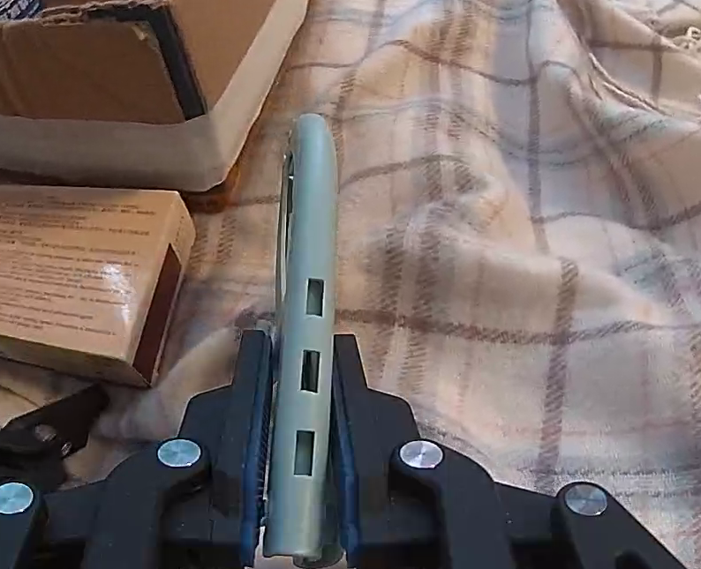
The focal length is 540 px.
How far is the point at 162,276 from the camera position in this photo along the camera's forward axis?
180 millimetres

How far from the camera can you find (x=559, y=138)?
24.4 cm

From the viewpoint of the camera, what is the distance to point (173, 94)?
0.544ft

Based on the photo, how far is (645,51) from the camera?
0.261 m

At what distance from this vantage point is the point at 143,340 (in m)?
0.168

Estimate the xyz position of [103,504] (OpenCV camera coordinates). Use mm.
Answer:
(-33, 32, 66)

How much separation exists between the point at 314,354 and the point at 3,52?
0.155m

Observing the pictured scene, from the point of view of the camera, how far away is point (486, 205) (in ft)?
0.638

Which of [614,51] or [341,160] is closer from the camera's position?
[341,160]

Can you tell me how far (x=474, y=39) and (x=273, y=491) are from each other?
0.264 meters

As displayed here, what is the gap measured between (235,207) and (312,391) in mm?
148

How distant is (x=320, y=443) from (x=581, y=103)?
0.196m

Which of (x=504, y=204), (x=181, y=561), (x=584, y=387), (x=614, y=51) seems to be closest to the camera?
(x=181, y=561)

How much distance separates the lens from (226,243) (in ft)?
0.733

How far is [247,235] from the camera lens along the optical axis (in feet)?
0.739

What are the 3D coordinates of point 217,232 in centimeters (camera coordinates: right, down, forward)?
(-5.6, -2.2, 22.6)

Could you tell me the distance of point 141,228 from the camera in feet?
0.613

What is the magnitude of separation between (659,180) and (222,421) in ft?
0.651

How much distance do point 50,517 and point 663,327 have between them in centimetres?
15.6

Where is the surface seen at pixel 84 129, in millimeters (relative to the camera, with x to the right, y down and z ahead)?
(-102, -58, 184)

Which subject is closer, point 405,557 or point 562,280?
point 405,557

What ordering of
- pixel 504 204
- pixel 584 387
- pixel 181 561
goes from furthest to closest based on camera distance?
pixel 504 204 > pixel 584 387 > pixel 181 561

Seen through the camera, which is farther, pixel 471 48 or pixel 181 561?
pixel 471 48
